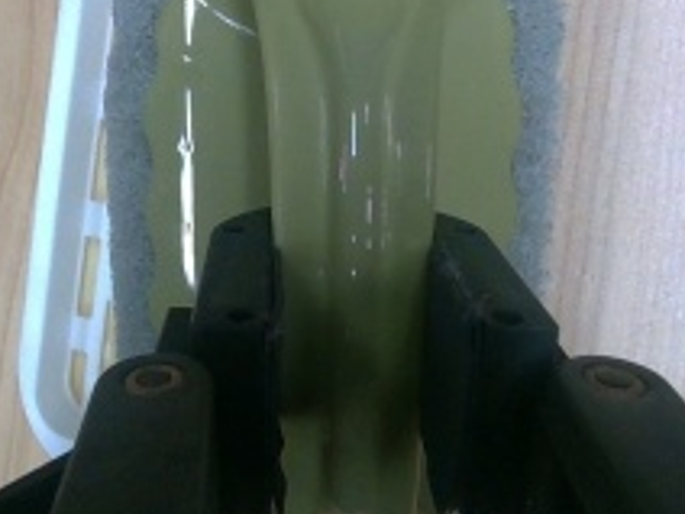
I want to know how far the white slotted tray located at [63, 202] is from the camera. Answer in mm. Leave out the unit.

174

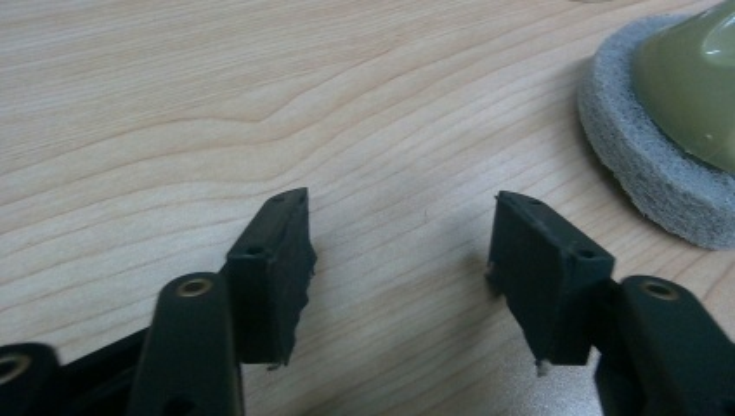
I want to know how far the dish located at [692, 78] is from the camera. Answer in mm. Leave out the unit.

98

